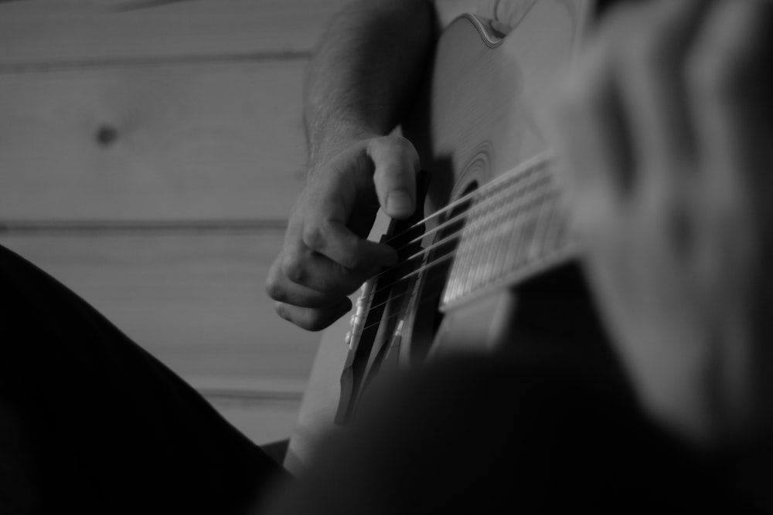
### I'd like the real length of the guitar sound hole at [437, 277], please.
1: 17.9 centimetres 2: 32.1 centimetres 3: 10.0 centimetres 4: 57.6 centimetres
3: 10.0 centimetres

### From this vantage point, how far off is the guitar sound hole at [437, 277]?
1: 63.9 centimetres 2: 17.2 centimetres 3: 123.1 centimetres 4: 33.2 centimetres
1: 63.9 centimetres

